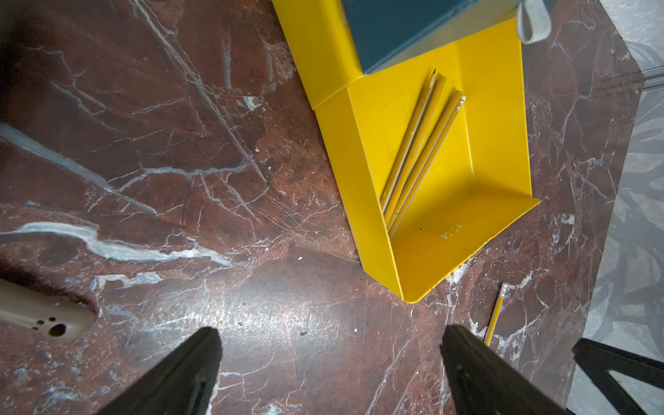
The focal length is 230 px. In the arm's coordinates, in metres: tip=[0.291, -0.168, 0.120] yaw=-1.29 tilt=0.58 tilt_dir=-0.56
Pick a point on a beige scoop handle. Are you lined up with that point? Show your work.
Beige scoop handle: pixel (61, 319)
Going straight down, the gripper lands at: (271, 259)
Error right in the picture ≈ -0.124 m
Error up in the picture ≈ -0.013 m
Picture right, in the arm's axes = (cos(yaw), sin(yaw)) = (cos(-1.29), sin(-1.29)) = (0.277, -0.961)
Picture up, in the arm's axes = (-sin(yaw), cos(yaw)) = (0.961, 0.277)
Move = error right · picture right + error up · picture up = -0.124 · (0.277, -0.961) + (-0.013) · (0.961, 0.277) = (-0.047, 0.116) m
New position = tip + move = (0.291, -0.168) + (-0.047, 0.116) = (0.244, -0.052) m
Distance to move = √((-0.047)² + 0.116²) = 0.125 m
Lined up (within 0.02 m)? 0.125 ≥ 0.02, so no
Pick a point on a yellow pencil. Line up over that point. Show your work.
Yellow pencil: pixel (418, 140)
Going straight down, the gripper lands at: (271, 259)
Error right in the picture ≈ 0.150 m
Error up in the picture ≈ 0.099 m
Picture right, in the arm's axes = (cos(yaw), sin(yaw)) = (cos(-1.29), sin(-1.29)) = (0.277, -0.961)
Picture up, in the arm's axes = (-sin(yaw), cos(yaw)) = (0.961, 0.277)
Move = error right · picture right + error up · picture up = 0.150 · (0.277, -0.961) + 0.099 · (0.961, 0.277) = (0.137, -0.117) m
New position = tip + move = (0.291, -0.168) + (0.137, -0.117) = (0.428, -0.285) m
Distance to move = √(0.137² + (-0.117)²) = 0.180 m
Already lined up (within 0.02 m)? 0.180 ≥ 0.02, so no
